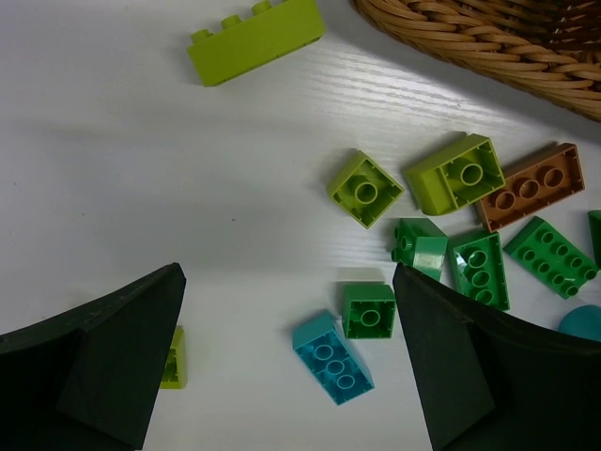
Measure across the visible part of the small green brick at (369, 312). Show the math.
Actual size ≈ 3.7 cm
Opposite edges: (369, 283), (369, 338)
Apparent size = 338 − 283 = 55 px
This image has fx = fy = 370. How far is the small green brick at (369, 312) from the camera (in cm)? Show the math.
Depth = focal length × actual size ÷ apparent size = 370 × 3.7 ÷ 55 = 24.9 cm
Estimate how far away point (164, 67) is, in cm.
19.8
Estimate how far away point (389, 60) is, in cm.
20.3
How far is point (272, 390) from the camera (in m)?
0.28
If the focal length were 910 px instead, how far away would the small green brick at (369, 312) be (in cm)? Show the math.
Depth = focal length × actual size ÷ apparent size = 910 × 3.7 ÷ 55 = 61.2 cm
